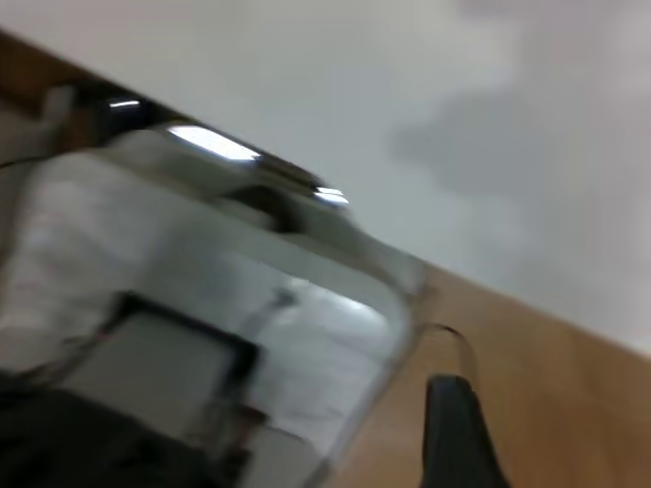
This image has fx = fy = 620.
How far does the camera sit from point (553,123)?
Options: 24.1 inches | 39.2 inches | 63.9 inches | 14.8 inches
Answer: 14.8 inches
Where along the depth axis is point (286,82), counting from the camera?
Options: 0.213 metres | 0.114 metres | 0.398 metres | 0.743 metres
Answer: 0.398 metres
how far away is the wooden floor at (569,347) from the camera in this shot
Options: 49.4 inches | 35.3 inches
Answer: 49.4 inches
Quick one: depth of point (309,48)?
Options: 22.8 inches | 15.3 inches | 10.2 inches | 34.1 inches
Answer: 15.3 inches
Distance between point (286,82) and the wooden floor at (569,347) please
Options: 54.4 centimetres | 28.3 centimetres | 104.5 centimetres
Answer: 104.5 centimetres
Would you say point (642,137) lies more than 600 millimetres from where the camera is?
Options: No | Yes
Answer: No
